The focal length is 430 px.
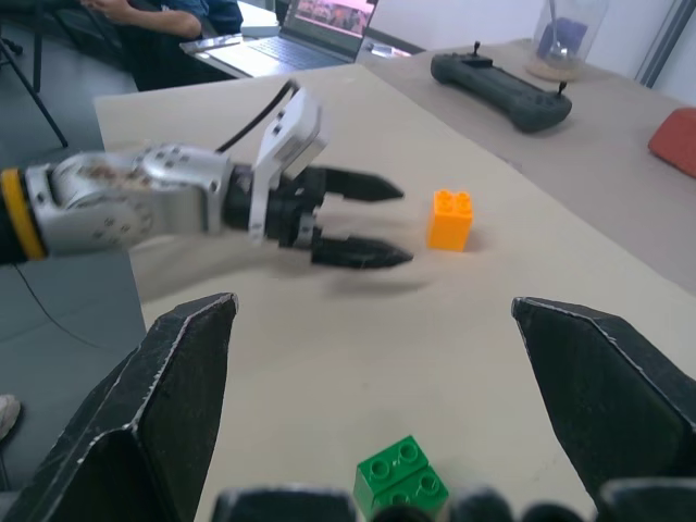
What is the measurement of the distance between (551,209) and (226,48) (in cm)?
96.3

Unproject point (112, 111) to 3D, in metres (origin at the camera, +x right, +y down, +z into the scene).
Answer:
(-0.285, -0.183, 0.519)

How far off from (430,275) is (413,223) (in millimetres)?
66

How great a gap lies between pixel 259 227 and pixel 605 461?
0.258 m

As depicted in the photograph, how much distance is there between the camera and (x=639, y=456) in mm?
64

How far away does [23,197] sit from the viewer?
257 millimetres

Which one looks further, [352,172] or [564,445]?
[352,172]

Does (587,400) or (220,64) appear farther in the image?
(220,64)

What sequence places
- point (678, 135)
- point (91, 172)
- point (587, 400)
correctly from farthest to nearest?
point (678, 135) > point (91, 172) > point (587, 400)

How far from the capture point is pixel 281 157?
11.04 inches

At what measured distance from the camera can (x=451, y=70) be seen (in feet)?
2.053

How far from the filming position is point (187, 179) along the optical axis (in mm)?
288

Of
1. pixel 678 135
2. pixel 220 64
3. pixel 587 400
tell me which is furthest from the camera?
pixel 220 64

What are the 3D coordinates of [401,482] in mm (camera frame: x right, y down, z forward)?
(26, 101, 196)

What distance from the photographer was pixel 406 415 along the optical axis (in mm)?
252

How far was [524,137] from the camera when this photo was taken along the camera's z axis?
1.759 feet

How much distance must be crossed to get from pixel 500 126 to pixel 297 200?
370mm

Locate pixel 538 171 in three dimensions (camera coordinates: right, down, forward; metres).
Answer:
(0.214, -0.099, 0.475)

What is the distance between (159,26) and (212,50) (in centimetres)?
32.2

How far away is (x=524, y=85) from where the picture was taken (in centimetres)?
58.7

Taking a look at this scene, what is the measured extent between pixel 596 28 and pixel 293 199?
0.648 meters

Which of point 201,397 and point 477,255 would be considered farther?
point 477,255

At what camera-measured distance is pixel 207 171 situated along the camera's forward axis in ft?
0.963
